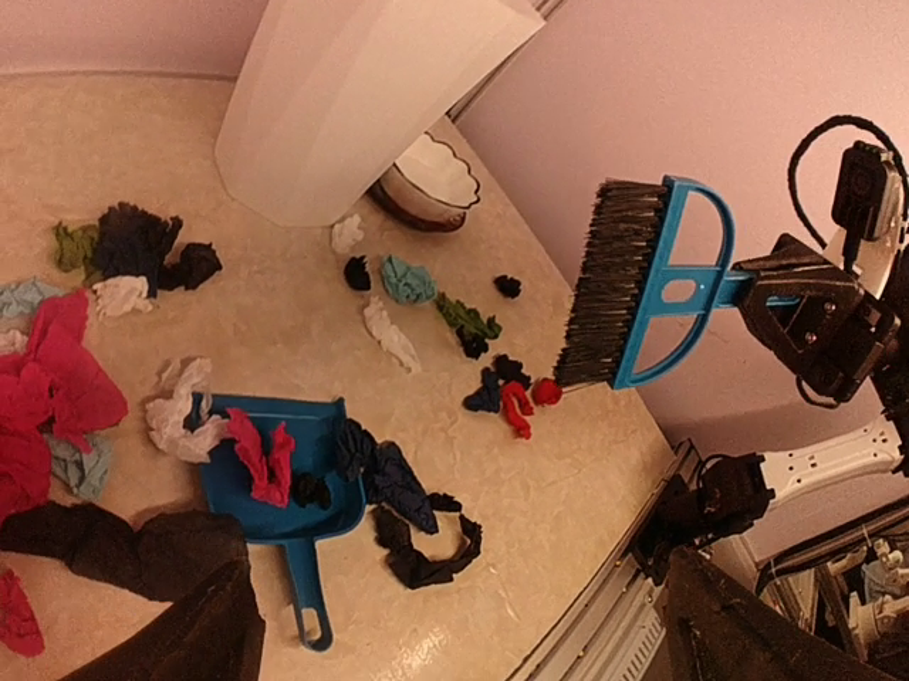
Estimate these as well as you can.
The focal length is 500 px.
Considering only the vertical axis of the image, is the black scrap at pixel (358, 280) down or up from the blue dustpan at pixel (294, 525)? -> up
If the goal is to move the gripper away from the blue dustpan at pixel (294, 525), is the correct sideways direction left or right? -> right
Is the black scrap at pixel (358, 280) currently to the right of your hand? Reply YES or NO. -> NO.
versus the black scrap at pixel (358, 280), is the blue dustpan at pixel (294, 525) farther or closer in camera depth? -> closer
